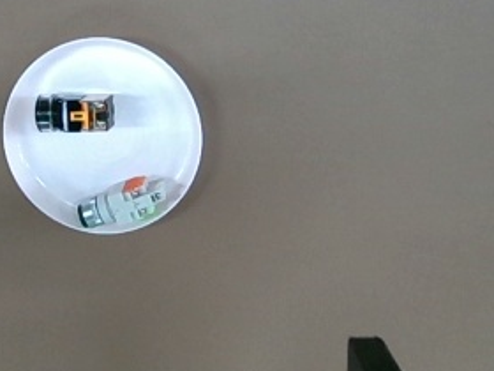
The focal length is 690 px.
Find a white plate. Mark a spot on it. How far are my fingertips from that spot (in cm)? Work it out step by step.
Where the fingertips would meet: at (145, 352), depth ~ 16.4 cm
White plate: at (59, 170), depth ~ 64.7 cm
Forward = object depth - fingertip depth = 64.7 - 16.4 = 48.3 cm
Right of the fingertips ~ -11.4 cm
Down from the fingertips ~ 0.4 cm
Distance = sqrt(forward**2 + right**2 + down**2) = sqrt(48.3**2 + (-11.4)**2 + 0.4**2) = 49.6 cm
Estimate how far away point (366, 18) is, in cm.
60.8
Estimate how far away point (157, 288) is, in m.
0.667
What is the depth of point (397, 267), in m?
0.645
